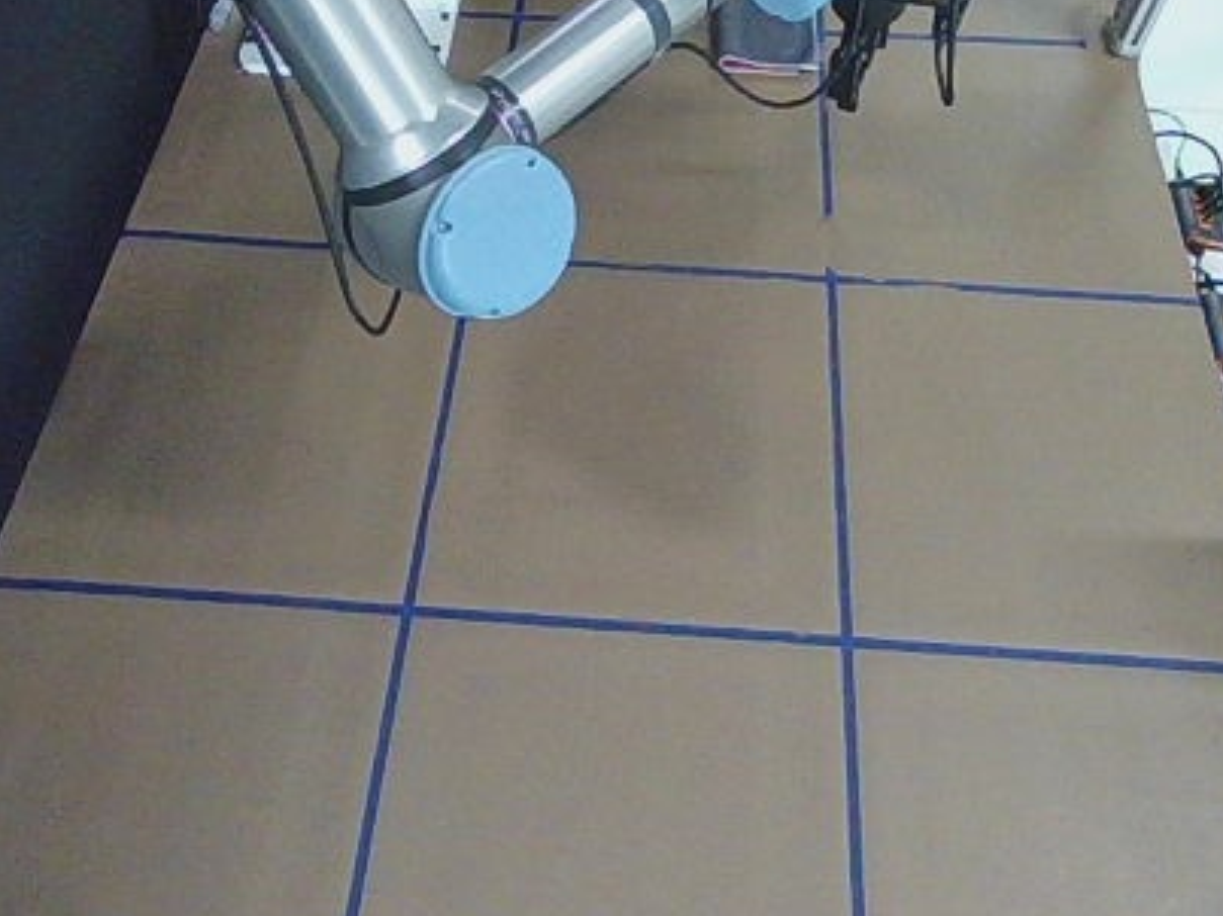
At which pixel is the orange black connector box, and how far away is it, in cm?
(1200, 201), 138.3 cm
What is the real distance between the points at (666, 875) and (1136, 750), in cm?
41.3
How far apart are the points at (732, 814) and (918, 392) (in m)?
0.46
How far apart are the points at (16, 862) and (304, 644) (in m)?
0.27
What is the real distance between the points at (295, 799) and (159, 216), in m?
0.67
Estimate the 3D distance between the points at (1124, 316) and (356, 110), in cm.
88.8
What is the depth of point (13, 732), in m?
0.96
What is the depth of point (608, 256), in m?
1.26
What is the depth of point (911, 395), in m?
1.16
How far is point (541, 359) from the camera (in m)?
1.18
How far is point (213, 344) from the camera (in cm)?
118.8
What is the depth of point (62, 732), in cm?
96.1
